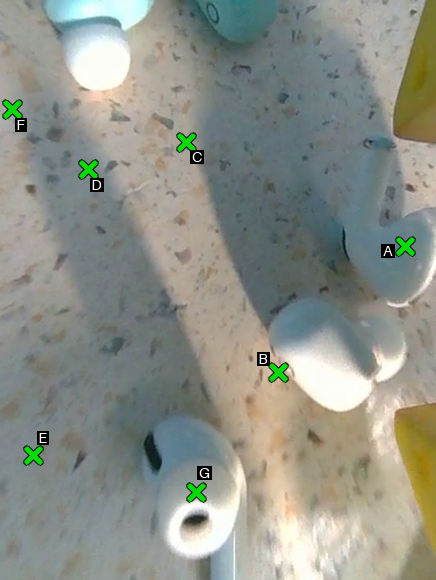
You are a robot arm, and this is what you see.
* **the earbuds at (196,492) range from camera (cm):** 7.5
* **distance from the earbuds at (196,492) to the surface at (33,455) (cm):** 3.0
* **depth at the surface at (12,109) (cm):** 9.6
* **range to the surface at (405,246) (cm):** 10.2
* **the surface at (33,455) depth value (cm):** 8.8
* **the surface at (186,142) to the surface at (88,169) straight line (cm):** 2.0
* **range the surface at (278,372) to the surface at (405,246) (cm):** 3.5
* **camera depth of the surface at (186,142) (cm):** 10.5
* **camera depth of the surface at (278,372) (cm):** 10.2
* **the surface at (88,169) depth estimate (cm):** 9.9
